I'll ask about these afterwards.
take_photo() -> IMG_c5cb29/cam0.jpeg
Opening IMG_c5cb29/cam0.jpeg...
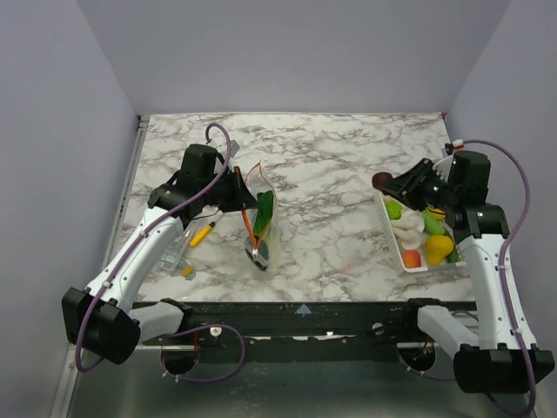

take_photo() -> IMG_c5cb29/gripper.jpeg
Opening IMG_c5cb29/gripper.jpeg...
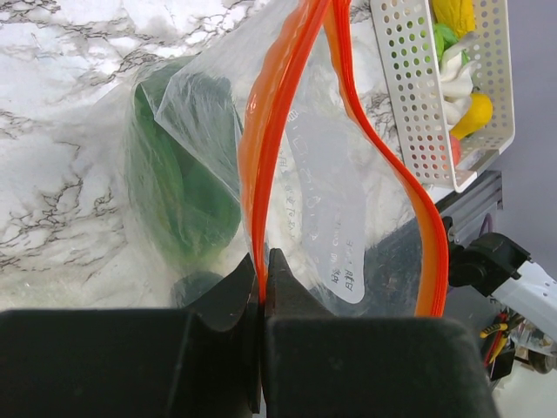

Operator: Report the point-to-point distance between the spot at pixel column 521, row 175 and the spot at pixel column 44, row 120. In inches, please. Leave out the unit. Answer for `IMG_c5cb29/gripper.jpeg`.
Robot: 32.3
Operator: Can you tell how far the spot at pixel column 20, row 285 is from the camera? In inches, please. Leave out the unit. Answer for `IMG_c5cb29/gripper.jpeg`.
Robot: 10.4
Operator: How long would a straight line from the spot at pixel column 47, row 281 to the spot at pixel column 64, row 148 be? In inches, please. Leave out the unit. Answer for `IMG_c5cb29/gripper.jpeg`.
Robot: 4.3
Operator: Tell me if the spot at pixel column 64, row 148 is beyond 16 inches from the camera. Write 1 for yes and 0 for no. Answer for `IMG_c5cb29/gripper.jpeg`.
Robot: 0
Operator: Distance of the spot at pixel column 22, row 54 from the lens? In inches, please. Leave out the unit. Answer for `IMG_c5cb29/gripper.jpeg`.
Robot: 9.7
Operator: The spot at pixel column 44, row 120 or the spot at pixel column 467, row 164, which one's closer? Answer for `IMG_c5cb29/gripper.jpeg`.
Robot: spot at pixel column 44, row 120
